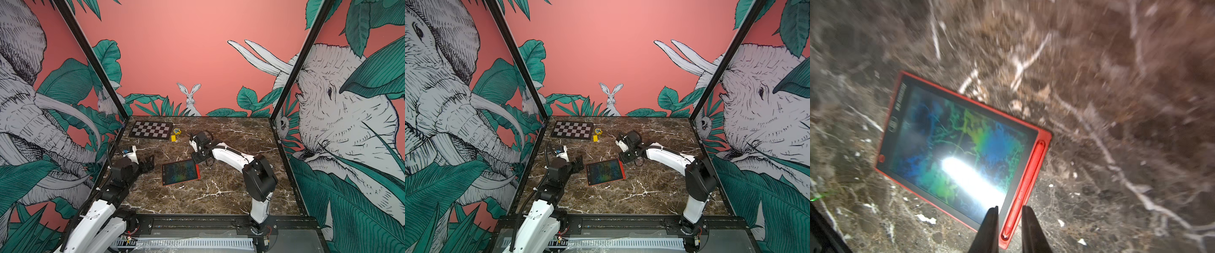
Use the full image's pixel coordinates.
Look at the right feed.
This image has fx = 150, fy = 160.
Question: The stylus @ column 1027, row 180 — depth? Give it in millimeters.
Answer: approx. 168 mm

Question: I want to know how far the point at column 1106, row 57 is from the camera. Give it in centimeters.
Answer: approx. 15.7 cm

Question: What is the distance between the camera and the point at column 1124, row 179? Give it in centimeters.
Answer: approx. 15.3 cm

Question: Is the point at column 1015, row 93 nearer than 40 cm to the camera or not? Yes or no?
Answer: yes

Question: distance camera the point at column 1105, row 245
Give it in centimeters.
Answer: approx. 15.5 cm

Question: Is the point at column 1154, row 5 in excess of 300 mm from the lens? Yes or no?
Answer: no

